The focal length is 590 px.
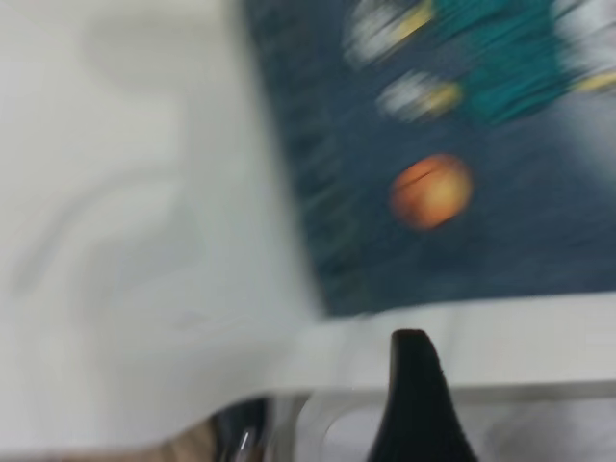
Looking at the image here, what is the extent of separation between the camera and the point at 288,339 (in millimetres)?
208

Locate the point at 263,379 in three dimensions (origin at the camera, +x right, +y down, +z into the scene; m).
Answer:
(-0.018, 0.050, 0.207)

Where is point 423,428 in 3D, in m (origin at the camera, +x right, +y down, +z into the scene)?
(0.016, 0.029, 0.089)

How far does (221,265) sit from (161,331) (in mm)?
31

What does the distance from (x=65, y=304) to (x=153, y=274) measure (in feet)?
0.105

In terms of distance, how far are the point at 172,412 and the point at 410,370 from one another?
0.128m

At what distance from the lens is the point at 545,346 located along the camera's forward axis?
20.3 centimetres

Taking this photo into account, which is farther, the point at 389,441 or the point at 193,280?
the point at 193,280

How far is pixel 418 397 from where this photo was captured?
0.321ft

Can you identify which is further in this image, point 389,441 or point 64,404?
point 64,404

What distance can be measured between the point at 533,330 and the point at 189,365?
0.119m

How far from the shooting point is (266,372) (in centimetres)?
20.7

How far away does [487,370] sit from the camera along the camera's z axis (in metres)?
0.199

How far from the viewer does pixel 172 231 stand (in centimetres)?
20.5

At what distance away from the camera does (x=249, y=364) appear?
0.207 m

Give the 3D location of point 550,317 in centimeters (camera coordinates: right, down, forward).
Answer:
(8.0, 2.7, 20.2)

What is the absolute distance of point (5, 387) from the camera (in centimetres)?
20.8

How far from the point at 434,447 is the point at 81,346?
0.519 ft

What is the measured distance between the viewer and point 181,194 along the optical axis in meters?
0.205

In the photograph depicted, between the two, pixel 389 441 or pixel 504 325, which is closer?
pixel 389 441

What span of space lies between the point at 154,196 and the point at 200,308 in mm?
42
